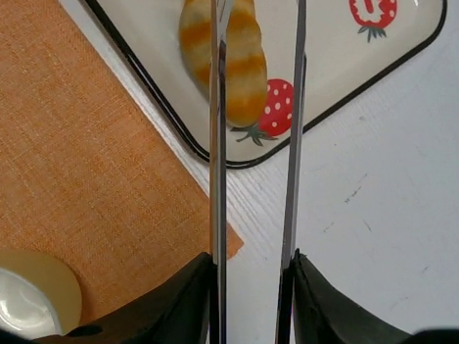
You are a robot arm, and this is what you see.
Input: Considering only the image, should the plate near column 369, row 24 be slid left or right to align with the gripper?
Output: left
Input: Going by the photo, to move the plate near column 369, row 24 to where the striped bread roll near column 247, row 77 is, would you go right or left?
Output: left
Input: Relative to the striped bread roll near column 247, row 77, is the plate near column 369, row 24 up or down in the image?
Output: up
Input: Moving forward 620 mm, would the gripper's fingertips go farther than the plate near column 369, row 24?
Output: yes
